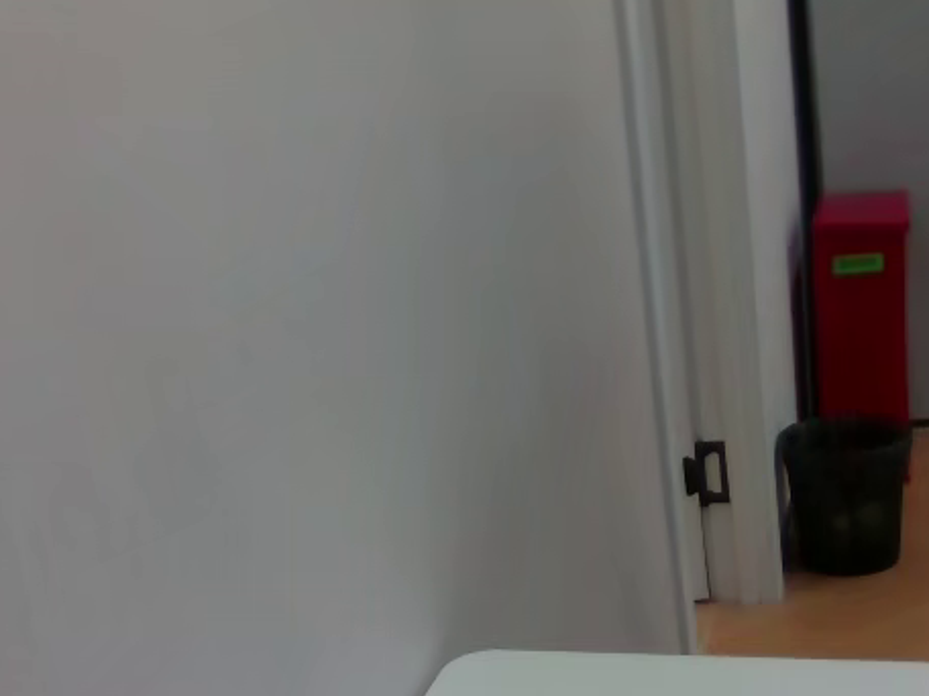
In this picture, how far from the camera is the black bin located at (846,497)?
About 2.37 m.

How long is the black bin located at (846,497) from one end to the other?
About 0.31 m.

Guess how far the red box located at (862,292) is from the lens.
About 2.65 m.

